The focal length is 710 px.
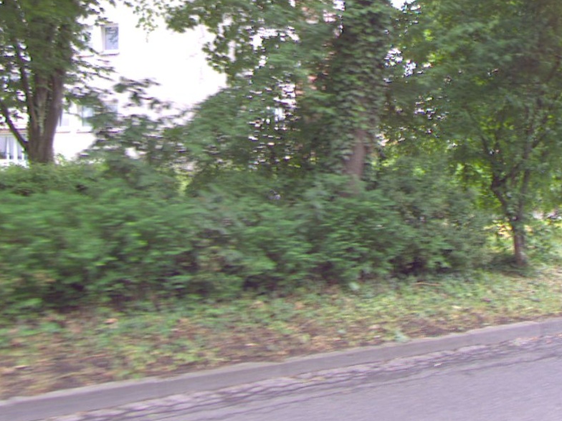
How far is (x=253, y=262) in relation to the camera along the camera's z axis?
6300 millimetres

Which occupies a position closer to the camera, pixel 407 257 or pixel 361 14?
pixel 361 14

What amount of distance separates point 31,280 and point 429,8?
18.7 feet

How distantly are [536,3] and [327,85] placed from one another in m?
3.20

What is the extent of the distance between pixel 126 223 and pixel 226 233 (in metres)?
1.01

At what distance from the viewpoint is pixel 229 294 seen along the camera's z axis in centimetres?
632

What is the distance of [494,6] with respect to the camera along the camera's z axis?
947cm

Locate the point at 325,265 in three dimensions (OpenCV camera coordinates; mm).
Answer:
(431, 531, 7218)

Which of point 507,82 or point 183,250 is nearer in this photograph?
point 183,250

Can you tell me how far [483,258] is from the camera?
951 cm

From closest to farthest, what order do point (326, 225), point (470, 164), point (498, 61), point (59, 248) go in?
point (59, 248) < point (326, 225) < point (498, 61) < point (470, 164)

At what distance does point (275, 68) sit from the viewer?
754 cm

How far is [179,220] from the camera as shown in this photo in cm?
616

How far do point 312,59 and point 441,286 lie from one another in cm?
268

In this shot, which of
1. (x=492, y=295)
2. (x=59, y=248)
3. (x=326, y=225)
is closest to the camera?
(x=59, y=248)

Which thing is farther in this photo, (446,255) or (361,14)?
(446,255)

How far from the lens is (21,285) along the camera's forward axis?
5333 millimetres

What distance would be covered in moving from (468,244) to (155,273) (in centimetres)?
370

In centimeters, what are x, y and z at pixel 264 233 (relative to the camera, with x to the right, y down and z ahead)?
(-17, 20, 653)

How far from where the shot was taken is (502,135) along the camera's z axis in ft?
30.8

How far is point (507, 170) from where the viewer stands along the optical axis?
9.27m

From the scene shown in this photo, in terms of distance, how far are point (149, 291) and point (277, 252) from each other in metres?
1.28

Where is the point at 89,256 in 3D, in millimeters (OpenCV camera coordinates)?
(-1484, 343, 5409)
